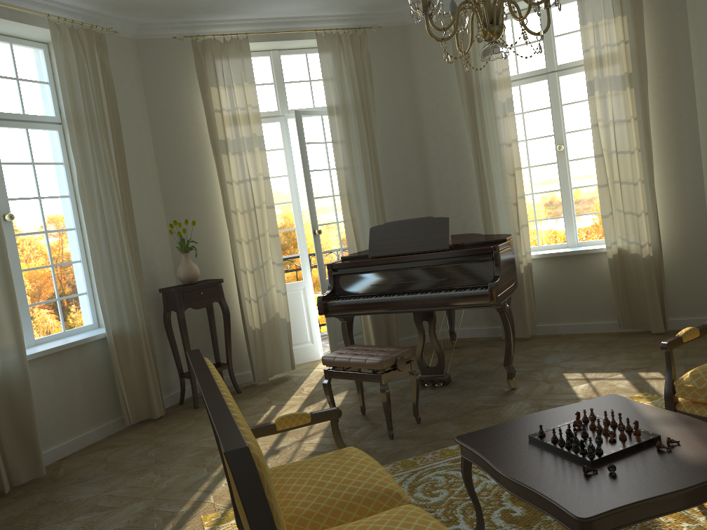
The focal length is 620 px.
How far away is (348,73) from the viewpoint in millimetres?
6446

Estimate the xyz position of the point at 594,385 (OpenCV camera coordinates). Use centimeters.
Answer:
(183, 91, 472)

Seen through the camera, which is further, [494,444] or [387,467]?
[387,467]

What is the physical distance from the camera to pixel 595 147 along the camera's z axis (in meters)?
5.92

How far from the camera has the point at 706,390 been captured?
9.43 feet

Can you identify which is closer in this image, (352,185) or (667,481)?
(667,481)

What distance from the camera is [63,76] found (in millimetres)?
4979

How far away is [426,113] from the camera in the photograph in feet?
22.3

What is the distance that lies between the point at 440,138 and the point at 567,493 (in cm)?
512

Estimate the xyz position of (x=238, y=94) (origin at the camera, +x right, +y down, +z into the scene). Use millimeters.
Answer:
(-1127, -1661, 6079)

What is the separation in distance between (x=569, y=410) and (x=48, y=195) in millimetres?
4528

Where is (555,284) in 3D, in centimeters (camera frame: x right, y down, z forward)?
(210, 20, 643)

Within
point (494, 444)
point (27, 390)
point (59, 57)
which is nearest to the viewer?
point (494, 444)

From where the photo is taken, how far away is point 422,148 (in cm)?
687

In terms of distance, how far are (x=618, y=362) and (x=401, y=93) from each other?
356 cm

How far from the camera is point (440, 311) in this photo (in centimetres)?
703

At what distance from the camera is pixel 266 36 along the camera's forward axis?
20.8ft

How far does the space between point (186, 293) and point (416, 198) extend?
8.94 ft

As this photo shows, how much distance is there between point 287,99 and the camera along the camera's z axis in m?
6.73

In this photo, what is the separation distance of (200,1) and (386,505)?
15.9 feet

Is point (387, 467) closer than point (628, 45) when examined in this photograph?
Yes

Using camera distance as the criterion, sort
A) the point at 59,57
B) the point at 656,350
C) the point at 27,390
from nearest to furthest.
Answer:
the point at 27,390, the point at 59,57, the point at 656,350

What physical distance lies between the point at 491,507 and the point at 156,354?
374cm
